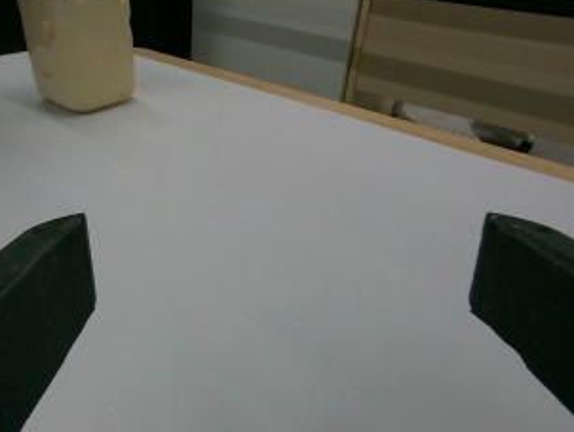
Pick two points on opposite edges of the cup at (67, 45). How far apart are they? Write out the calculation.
True span ≈ 9.9 cm
Endpoints: (27, 48), (132, 41)
Span in the image = √((132 - 27)² + (48 - 41)²) = 105 px
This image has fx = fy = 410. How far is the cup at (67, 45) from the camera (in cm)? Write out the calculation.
Distance from the camera = focal length × true span / span in the image = 410 × 9.9 / 105 = 38.7 cm
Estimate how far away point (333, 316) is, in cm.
20.7
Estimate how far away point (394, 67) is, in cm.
140.9
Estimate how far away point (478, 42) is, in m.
1.233
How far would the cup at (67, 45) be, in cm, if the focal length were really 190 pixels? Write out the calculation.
Distance from the camera = focal length × true span / span in the image = 190 × 9.9 / 105 = 17.9 cm
